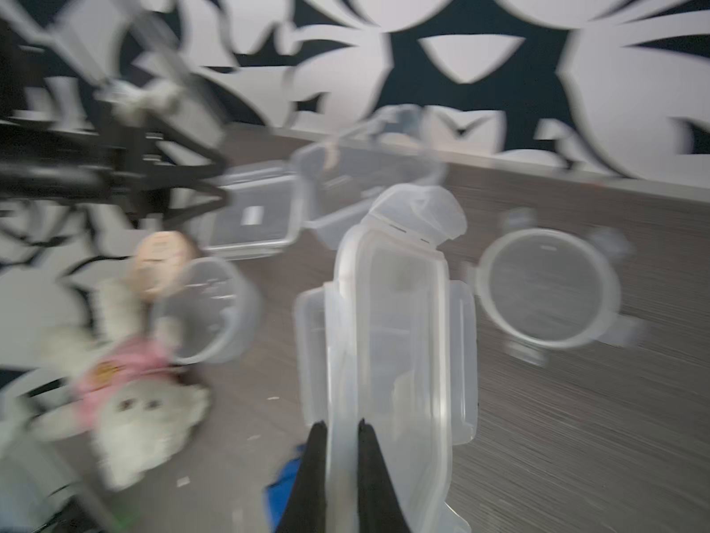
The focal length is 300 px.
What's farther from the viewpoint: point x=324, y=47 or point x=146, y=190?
point x=324, y=47
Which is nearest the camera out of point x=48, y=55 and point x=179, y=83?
point x=48, y=55
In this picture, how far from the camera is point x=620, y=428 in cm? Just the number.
33
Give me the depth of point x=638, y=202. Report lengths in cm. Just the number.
41
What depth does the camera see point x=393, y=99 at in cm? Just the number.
52
